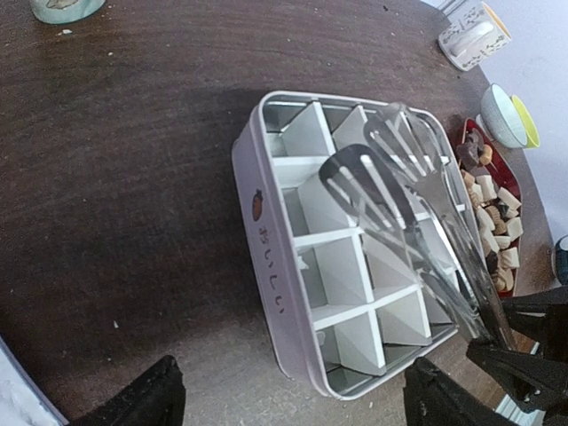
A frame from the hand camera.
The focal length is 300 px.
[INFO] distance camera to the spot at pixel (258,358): 17.8 cm
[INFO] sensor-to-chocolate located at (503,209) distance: 32.4 cm
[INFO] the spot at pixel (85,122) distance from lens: 16.4 cm
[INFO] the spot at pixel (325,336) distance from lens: 19.9 cm
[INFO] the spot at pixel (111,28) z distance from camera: 18.6 cm
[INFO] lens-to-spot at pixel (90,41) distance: 17.6 cm
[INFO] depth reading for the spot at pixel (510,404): 29.1 cm
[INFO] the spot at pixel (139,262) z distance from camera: 16.3 cm
